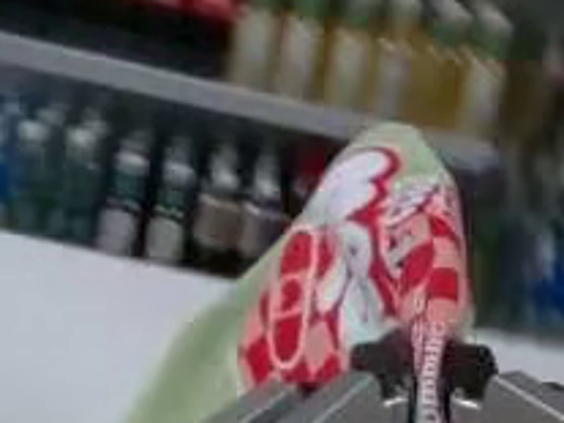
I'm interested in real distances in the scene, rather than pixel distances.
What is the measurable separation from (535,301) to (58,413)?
119.4 centimetres

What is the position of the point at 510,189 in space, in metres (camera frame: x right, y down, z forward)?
(0.358, -0.034, 1.374)

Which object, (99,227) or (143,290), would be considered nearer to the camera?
(143,290)

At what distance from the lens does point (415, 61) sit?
138.6 cm

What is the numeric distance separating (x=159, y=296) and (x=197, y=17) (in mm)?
870

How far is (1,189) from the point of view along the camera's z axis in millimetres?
1427

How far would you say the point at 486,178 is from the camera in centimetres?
145.0

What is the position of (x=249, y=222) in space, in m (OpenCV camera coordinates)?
(-0.048, 0.016, 1.449)

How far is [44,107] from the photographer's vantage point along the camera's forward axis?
60.80 inches

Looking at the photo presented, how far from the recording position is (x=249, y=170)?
1.541m

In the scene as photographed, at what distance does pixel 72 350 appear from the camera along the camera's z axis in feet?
1.630

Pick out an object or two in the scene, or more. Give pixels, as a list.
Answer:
- printed fabric (355, 266)

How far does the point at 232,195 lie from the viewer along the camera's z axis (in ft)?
4.739

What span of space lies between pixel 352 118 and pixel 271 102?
0.129 m

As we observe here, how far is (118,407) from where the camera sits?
0.461 metres

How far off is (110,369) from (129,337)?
3.6cm
